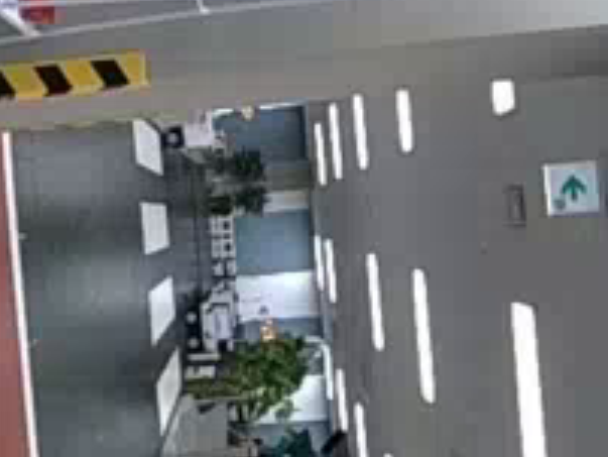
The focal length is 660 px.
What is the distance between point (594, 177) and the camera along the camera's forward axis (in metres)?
3.106

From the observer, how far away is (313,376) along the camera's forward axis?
9.157 meters

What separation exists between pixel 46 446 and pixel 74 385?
592 millimetres

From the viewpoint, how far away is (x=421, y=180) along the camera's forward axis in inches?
242.98

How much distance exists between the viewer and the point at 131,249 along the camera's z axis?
19.351 feet

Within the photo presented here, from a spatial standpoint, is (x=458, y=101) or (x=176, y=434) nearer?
(x=458, y=101)

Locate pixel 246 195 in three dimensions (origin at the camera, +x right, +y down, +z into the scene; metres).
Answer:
(-0.858, -0.483, 9.498)

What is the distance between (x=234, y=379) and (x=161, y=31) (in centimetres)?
715.5

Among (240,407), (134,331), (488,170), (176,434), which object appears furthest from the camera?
(240,407)

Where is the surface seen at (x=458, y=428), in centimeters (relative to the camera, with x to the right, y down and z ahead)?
(125.7, 167.0, 576.9)

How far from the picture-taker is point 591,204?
3110 millimetres

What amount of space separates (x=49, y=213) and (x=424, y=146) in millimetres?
3523

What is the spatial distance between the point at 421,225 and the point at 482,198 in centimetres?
159.1

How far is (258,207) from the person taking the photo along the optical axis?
31.526ft

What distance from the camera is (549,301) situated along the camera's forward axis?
385.9 cm

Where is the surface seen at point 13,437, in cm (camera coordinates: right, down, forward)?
(-129.0, 93.5, 276.7)

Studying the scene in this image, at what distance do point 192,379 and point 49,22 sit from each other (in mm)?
7255

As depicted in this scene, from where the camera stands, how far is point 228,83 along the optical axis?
7.454 ft

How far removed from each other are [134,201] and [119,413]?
216.1cm

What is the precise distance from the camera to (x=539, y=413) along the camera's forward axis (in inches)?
161.61

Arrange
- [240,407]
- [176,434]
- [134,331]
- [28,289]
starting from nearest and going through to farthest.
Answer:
[28,289] < [134,331] < [176,434] < [240,407]

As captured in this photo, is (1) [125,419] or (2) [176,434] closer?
(1) [125,419]

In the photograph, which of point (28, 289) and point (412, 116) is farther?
point (412, 116)
